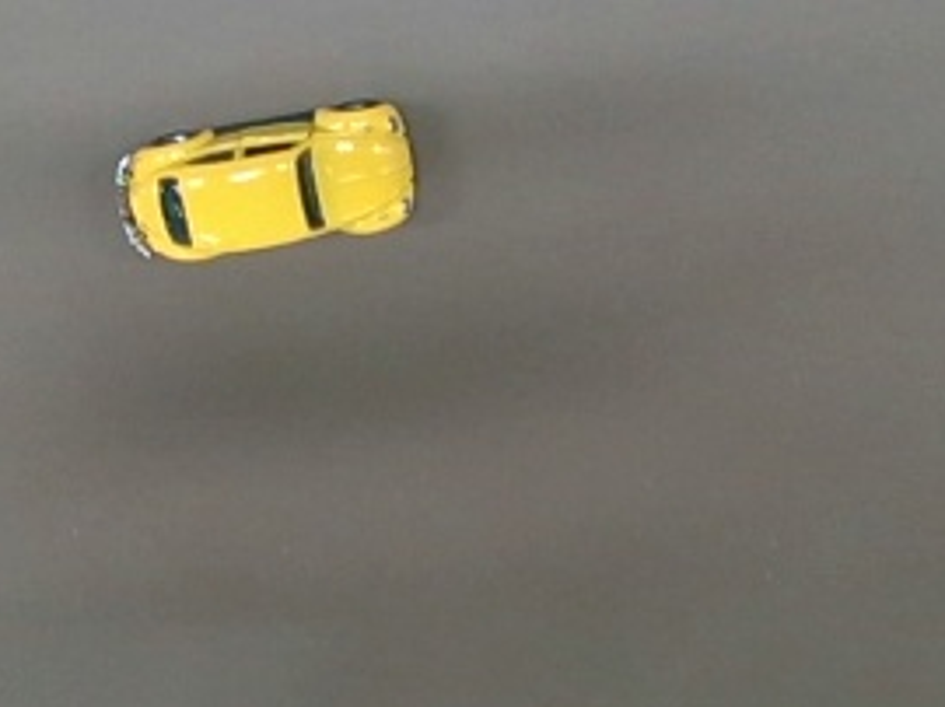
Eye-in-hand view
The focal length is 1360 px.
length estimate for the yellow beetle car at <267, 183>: 10.7 cm
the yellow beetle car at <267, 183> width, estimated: 4.6 cm
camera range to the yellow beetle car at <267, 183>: 48.4 cm
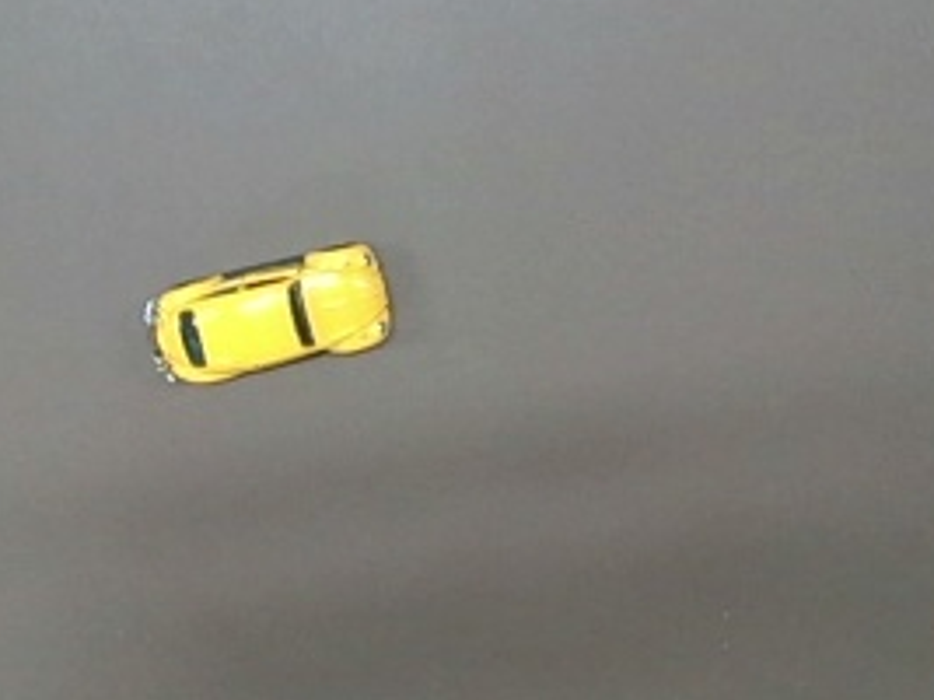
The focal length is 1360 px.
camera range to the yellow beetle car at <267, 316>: 59.6 cm
